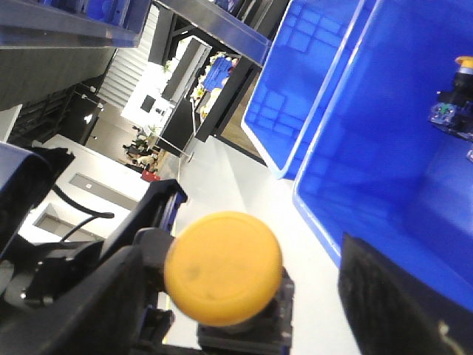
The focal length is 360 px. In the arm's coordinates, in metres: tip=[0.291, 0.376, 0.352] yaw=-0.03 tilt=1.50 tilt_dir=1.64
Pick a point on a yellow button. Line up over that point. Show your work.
Yellow button: pixel (224, 264)
Spot straight below the gripper: (243, 268)
Offset right in the image ≈ -0.002 m
Offset up in the image ≈ 0.000 m
Image right, in the arm's axes = (cos(yaw), sin(yaw)) = (cos(-0.03), sin(-0.03)) = (1.000, -0.030)
Image up, in the arm's axes = (-sin(yaw), cos(yaw)) = (0.030, 1.000)
Move = offset right × image right + offset up × image up = -0.002 × (1.000, -0.030) + 0.000 × (0.030, 1.000) = (-0.002, 0.000) m
New position = tip + move = (0.291, 0.376) + (-0.002, 0.000) = (0.289, 0.376) m
Distance to move = √((-0.002)² + 0.000²) = 0.002 m
Lined up already (within 0.02 m)? 0.002 < 0.02, so yes
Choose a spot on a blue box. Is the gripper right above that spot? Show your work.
Blue box: pixel (385, 179)
Spot straight below the gripper: (243, 268)
Offset right in the image ≈ -0.019 m (measured in the arm's xy plane; from this camera angle, the point appears right of the landing spot)
Offset up in the image ≈ 0.333 m
Image right, in the arm's axes = (cos(yaw), sin(yaw)) = (cos(-0.03), sin(-0.03)) = (1.000, -0.030)
Image up, in the arm's axes = (-sin(yaw), cos(yaw)) = (0.030, 1.000)
Move = offset right × image right + offset up × image up = -0.019 × (1.000, -0.030) + 0.333 × (0.030, 1.000) = (-0.009, 0.334) m
New position = tip + move = (0.291, 0.376) + (-0.009, 0.334) = (0.282, 0.710) m
Distance to move = √((-0.009)² + 0.334²) = 0.334 m
Lined up (within 0.02 m)? 0.334 ≥ 0.02, so no
